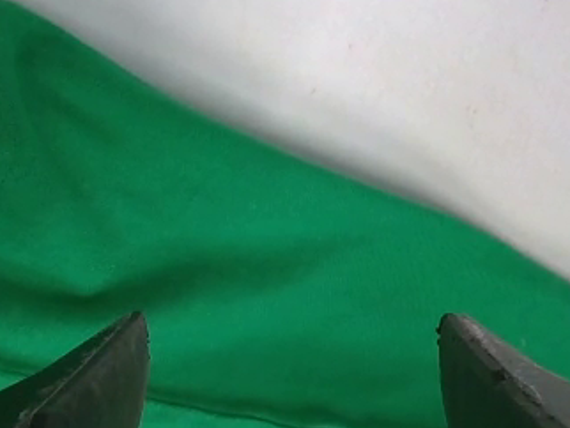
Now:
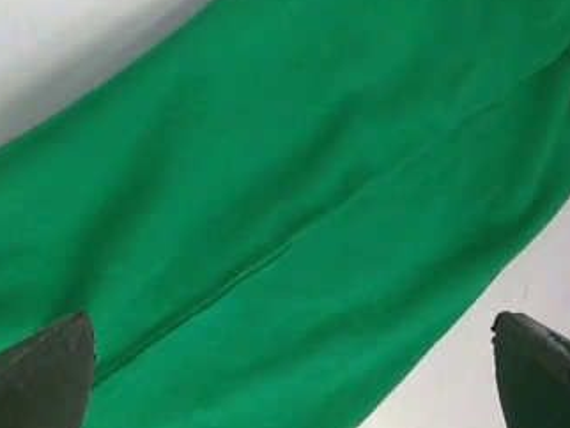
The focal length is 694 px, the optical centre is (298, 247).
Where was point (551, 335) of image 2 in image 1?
on the gripper
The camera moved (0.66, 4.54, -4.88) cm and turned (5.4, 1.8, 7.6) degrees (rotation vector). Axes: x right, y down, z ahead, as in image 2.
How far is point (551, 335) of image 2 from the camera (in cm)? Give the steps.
Match in image 1: it moves with the camera, so can't triangulate
Depth ≈ 12.7 cm
